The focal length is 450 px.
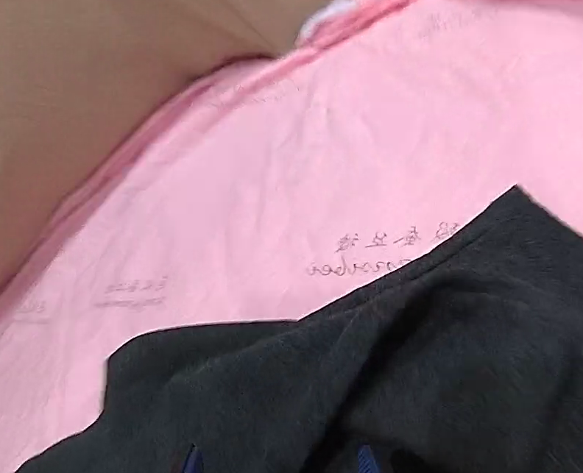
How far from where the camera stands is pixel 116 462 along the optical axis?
0.21 m

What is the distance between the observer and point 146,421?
0.692 feet

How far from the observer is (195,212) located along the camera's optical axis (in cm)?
35.0

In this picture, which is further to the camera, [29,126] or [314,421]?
[29,126]

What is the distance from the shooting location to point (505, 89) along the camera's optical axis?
235 mm

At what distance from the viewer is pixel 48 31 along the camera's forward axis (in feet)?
1.31

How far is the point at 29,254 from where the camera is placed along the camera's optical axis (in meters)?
0.57

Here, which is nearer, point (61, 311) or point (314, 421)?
point (314, 421)

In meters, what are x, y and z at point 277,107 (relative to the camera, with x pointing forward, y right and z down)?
(0.390, -0.011, -0.113)

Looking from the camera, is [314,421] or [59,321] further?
[59,321]

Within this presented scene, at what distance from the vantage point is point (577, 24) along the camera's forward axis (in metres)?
0.24

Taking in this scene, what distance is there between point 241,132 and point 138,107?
18.9cm

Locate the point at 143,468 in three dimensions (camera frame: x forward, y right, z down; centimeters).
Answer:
(19.3, -7.2, 10.9)

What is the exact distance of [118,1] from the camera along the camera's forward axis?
1.314 feet

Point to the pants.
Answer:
(423, 379)

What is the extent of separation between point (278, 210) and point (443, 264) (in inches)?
4.92

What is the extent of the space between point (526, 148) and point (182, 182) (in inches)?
11.51

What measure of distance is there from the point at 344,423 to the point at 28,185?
50.8 centimetres
